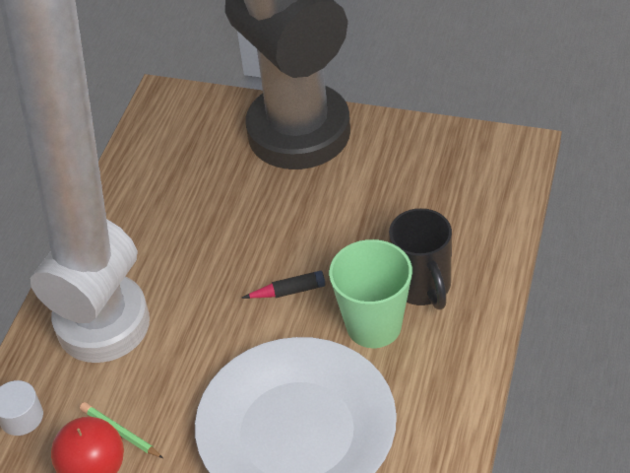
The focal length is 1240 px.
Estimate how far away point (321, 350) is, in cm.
131.1
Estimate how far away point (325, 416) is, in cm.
127.6
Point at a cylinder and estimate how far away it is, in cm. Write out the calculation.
Pixel: (19, 408)
Opposite edges: (21, 381), (21, 434)
Apparent size = 434 − 381 = 53 px
Real size ≈ 5.4 cm
Distance = focal length × real size / apparent size = 1240 × 5.4 / 53 = 126.3 cm
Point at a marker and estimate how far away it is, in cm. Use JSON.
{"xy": [289, 286], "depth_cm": 137.5}
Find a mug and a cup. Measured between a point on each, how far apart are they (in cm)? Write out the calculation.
Mug: pixel (428, 266), depth ≈ 130.8 cm
Cup: pixel (371, 282), depth ≈ 134.5 cm
Offset across the image ≈ 6.1 cm
Depth offset = 134.5 − 130.8 = 3.7 cm
Total distance = √(offset across the image² + depth offset²) = √(6.1² + 3.7²) = 7.1 cm
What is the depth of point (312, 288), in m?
1.382
